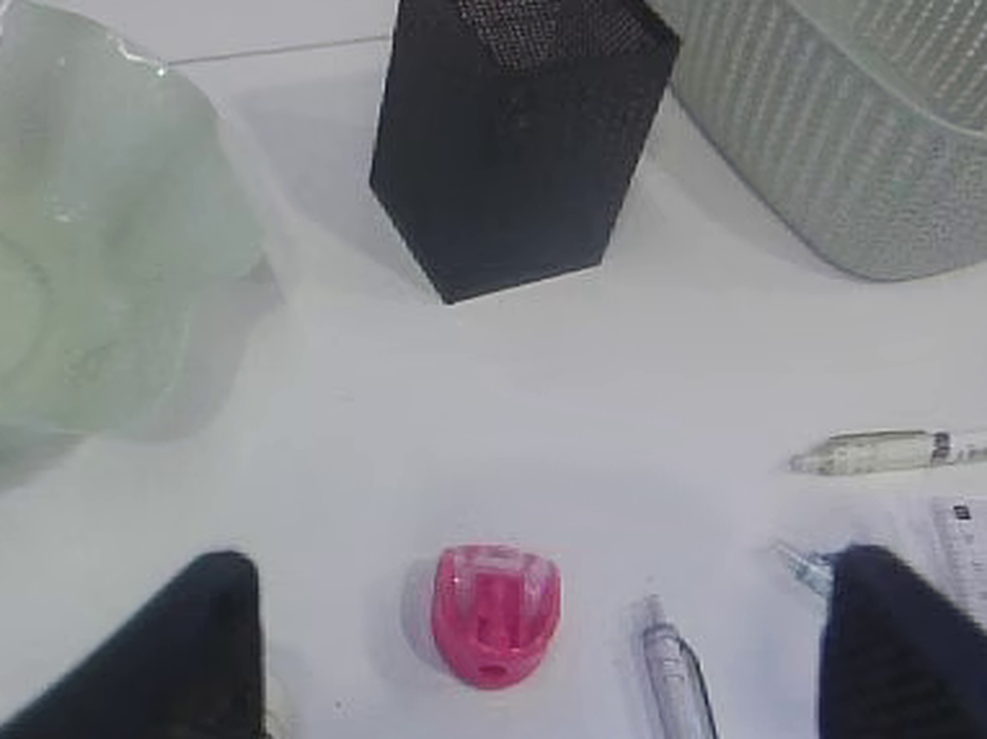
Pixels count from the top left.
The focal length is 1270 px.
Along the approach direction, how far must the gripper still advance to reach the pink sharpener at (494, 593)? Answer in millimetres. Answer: 215 millimetres or so.
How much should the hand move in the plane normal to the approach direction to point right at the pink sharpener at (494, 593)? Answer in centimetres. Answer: Move 1.1 centimetres left and 13.9 centimetres down.
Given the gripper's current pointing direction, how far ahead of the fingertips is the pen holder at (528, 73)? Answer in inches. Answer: The pen holder at (528, 73) is 11.7 inches ahead.
